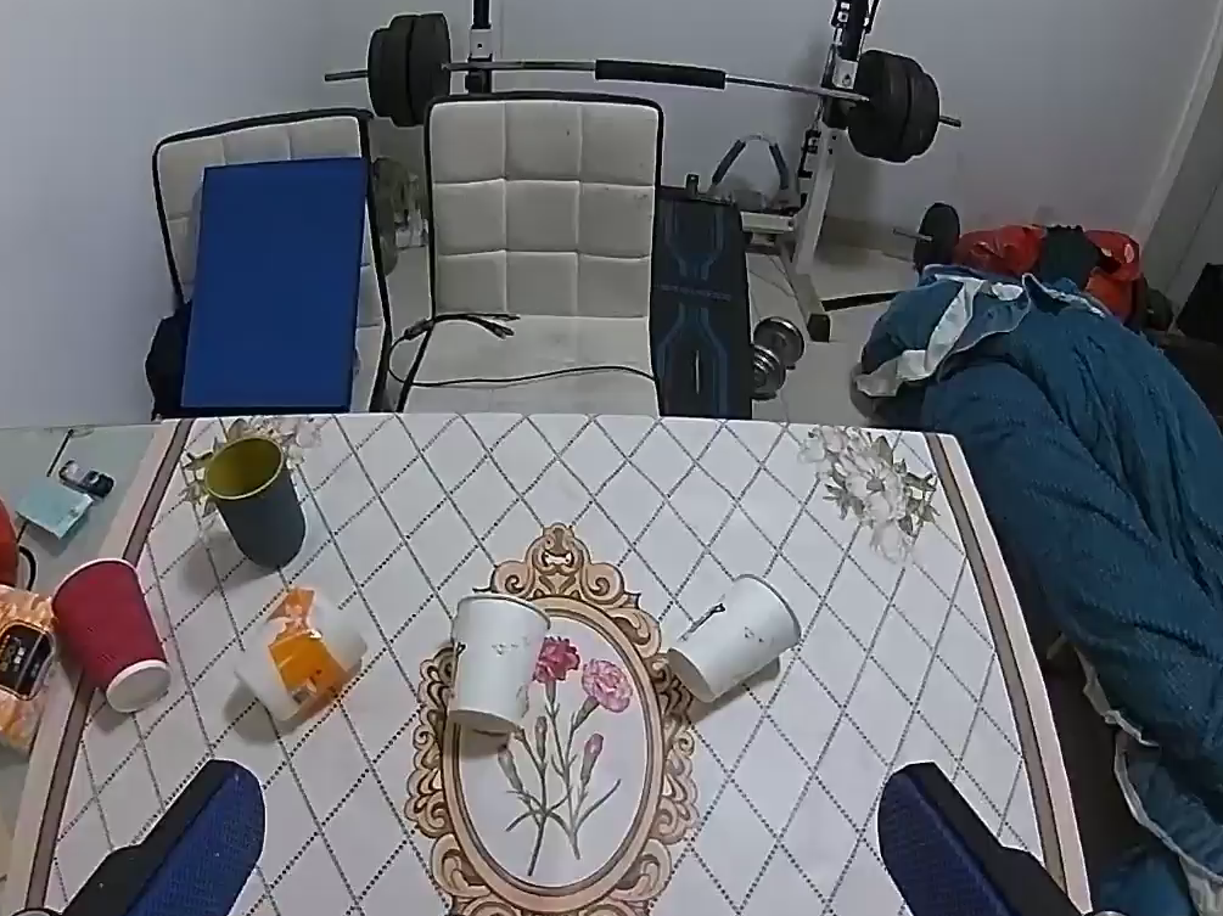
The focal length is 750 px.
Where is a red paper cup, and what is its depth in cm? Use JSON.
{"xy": [113, 635], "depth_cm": 51.6}
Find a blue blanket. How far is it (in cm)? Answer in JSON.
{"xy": [1172, 605], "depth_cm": 99.6}
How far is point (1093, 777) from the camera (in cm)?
118.4
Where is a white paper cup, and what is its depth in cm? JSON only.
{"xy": [736, 635], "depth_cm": 54.5}
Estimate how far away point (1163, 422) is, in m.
1.26
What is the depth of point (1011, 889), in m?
0.07
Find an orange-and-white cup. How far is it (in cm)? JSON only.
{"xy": [302, 666], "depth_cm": 51.7}
